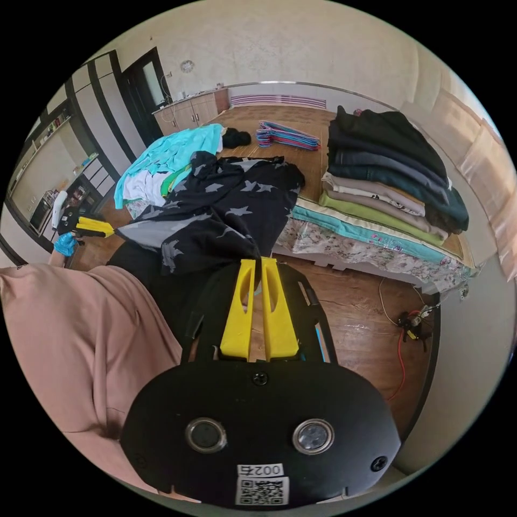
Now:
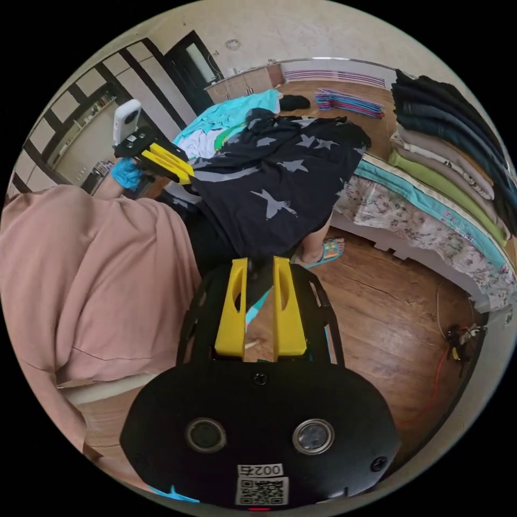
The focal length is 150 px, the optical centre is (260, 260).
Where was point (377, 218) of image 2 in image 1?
[312, 246]
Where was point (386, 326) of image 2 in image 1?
[338, 329]
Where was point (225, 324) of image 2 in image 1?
moved
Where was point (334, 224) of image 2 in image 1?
[277, 252]
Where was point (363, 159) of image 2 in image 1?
[296, 204]
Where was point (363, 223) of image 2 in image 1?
[301, 251]
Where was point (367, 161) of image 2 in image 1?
[299, 205]
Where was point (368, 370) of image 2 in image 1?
hidden
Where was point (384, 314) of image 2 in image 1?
[334, 320]
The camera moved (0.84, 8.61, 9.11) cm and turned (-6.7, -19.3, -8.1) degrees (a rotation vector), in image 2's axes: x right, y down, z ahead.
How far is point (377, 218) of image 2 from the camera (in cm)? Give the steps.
In image 1: (312, 246)
Lens distortion: too large to triangulate
Estimated depth: about 51.3 cm
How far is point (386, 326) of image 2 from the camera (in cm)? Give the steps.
In image 1: (338, 329)
Lens distortion: too large to triangulate
Estimated depth: about 64.4 cm
